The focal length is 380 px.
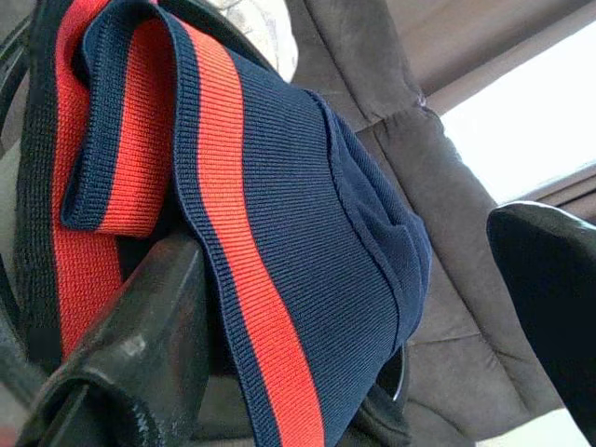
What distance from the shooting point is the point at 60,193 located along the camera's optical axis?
7.9cm

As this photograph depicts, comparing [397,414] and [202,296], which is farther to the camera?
[397,414]

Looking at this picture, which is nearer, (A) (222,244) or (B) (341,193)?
(A) (222,244)

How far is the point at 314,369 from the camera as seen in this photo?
89 mm

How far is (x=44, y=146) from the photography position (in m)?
0.08

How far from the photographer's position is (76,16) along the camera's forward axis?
81 mm

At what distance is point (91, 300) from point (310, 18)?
98.7 cm

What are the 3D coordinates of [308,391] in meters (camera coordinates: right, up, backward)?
(0.002, -0.039, -0.085)

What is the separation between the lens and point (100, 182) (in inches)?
3.01

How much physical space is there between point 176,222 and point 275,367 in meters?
0.04

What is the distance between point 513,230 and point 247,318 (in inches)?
2.57

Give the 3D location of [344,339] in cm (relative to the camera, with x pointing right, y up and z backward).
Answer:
(1.2, -3.3, -10.3)

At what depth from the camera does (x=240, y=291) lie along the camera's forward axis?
0.08 meters

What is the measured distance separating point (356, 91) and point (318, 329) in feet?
3.02

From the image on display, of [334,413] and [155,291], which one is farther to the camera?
[334,413]

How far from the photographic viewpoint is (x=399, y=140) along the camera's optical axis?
3.066 feet

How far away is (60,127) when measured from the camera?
0.08 meters
